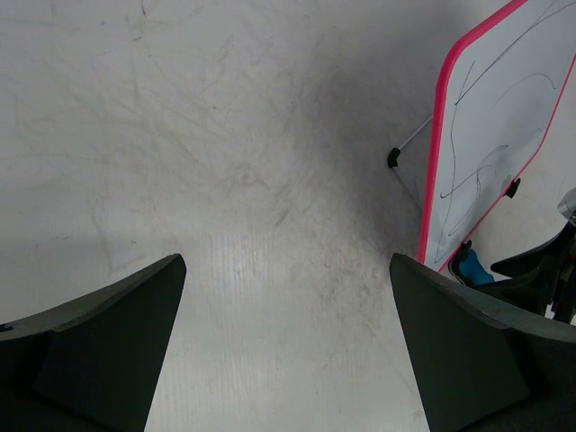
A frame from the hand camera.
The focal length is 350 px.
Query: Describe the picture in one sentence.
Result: A gripper's two black fingers are over a scuffed grey surface, with a pink-edged whiteboard bearing dark scribbles on the right and another black gripper beside it near a blue object.
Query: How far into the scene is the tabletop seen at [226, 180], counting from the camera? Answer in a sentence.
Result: The depth is 34.1 centimeters.
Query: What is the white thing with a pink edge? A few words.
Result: A small whiteboard
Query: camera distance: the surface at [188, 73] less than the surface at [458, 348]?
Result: No.
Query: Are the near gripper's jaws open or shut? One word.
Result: Open
